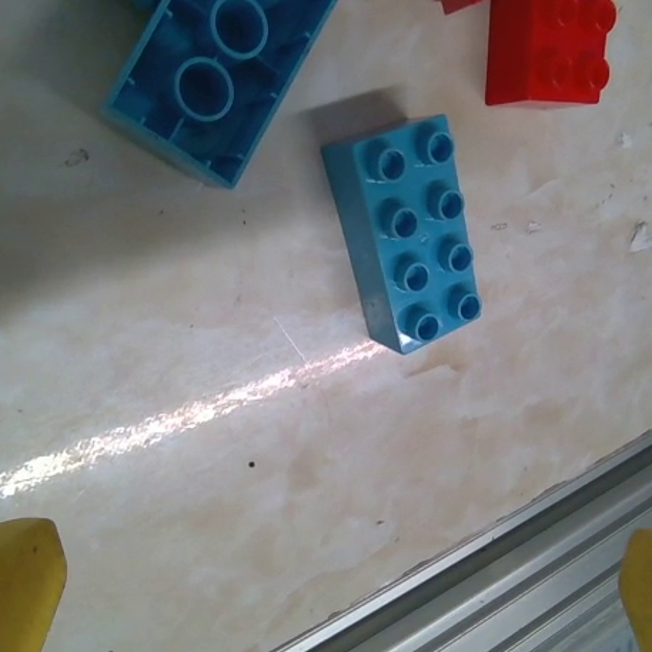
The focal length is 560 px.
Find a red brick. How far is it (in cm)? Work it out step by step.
Position in the image: (548, 50)
Edge pixels: (488, 52), (605, 52)
Size in pixels = 605 − 488 = 117 px
Actual size ≈ 3.6 cm
Depth = focal length × actual size ÷ size in pixels = 560 × 3.6 ÷ 117 = 17.2 cm
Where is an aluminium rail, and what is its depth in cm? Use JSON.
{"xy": [574, 545], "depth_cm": 27.8}
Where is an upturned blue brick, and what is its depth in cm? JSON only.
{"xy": [220, 72], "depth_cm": 12.2}
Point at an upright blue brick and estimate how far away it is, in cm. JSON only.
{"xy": [405, 236], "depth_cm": 15.5}
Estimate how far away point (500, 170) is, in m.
0.193
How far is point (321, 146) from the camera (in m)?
0.162
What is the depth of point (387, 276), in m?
0.161
